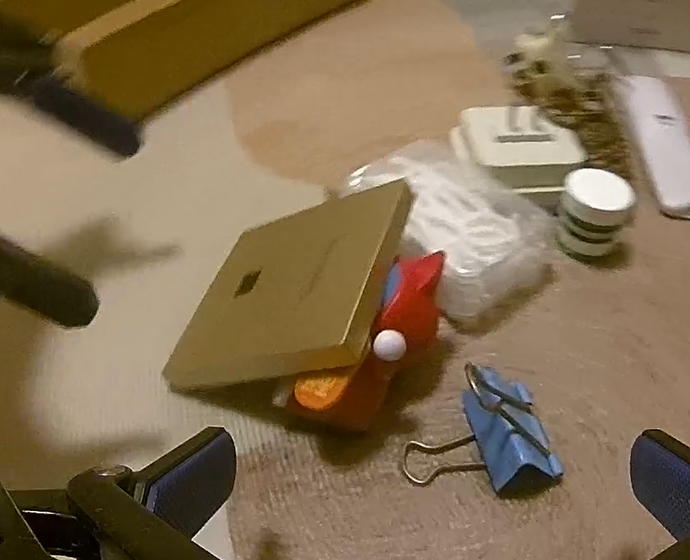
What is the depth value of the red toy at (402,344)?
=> 193mm.
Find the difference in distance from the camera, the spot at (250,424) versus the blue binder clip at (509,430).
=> 30mm.
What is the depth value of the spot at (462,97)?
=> 379mm.
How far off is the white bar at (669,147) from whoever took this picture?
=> 314mm.
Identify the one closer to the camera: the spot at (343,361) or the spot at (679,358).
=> The spot at (343,361).
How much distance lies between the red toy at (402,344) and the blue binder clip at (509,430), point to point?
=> 44mm.
